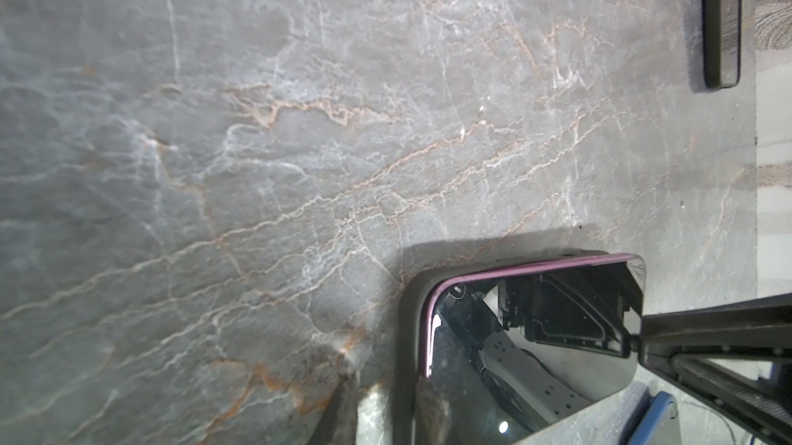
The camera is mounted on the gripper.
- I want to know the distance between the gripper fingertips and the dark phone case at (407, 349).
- 0.016 metres
